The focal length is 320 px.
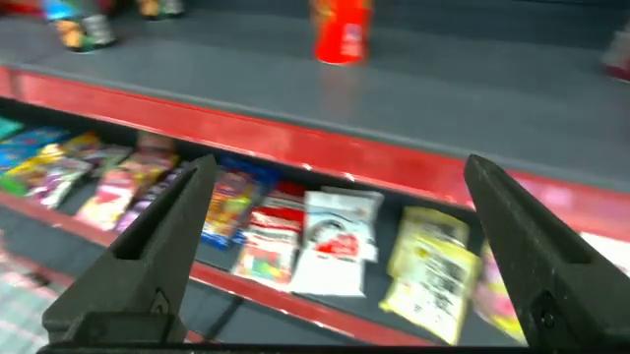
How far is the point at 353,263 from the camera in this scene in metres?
0.632

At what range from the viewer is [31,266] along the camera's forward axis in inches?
45.58

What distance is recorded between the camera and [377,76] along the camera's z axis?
1.267 ft

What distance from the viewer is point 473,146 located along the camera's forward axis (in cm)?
28.3

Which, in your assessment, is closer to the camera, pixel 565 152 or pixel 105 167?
pixel 565 152

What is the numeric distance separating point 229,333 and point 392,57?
897mm

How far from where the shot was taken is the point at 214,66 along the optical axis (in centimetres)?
40.4

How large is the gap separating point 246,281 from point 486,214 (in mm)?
594

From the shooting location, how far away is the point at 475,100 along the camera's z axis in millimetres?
343

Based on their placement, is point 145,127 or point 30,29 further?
point 30,29

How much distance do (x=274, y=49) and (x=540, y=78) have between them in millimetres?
335

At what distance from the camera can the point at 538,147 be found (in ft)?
0.929

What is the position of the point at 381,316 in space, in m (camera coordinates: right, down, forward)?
(0.123, 0.253, 0.592)

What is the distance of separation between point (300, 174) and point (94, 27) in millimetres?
511

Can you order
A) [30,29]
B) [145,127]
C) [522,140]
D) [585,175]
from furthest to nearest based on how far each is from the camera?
[30,29], [145,127], [522,140], [585,175]

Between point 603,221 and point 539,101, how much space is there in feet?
0.469

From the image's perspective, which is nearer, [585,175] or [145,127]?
[585,175]

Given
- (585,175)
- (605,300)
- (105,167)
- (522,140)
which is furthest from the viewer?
(105,167)

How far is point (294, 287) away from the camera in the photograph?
0.618 m

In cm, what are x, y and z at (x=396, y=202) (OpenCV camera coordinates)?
(19.6, 5.8, 77.7)

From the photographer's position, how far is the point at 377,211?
761 millimetres

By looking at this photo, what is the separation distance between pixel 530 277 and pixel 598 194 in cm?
23.4

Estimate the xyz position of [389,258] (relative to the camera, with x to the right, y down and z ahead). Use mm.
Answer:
(157, 168, 678)
